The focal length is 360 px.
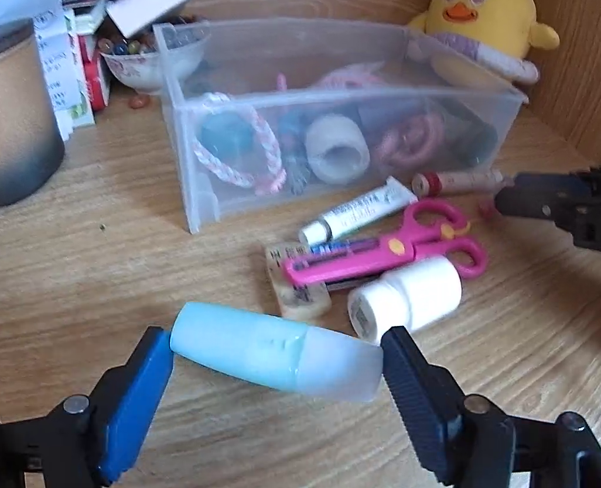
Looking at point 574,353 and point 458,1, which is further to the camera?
point 458,1

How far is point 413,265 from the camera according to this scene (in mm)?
160

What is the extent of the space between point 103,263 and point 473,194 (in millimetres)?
251

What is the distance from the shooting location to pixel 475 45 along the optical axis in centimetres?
31.0

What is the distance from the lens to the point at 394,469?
0.394 ft

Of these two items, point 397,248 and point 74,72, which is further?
point 74,72

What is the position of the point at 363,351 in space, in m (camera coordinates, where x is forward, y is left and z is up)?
(0.114, -0.021, -0.035)

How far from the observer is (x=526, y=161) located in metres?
0.300

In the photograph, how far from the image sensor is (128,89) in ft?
1.027

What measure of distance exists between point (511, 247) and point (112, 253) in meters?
0.248

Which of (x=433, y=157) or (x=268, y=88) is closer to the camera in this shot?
(x=433, y=157)

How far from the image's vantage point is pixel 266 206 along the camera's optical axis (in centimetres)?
21.1

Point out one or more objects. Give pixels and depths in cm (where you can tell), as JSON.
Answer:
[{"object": "yellow chick plush", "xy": [483, 20], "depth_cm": 30.9}, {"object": "white bottle", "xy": [407, 304], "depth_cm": 14.7}, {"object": "eraser", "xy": [299, 294], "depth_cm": 16.1}, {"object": "clear plastic bin", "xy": [337, 126]}, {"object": "pale blue bottle", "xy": [275, 358], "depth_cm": 10.8}, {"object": "white tube", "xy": [357, 216], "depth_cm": 19.8}]

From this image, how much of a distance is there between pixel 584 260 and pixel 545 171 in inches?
4.65

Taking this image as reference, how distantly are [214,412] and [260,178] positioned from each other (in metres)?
0.119

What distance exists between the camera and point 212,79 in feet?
0.930

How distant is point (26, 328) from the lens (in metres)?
0.138

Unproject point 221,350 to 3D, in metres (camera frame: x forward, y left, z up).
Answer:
(0.107, 0.024, -0.033)
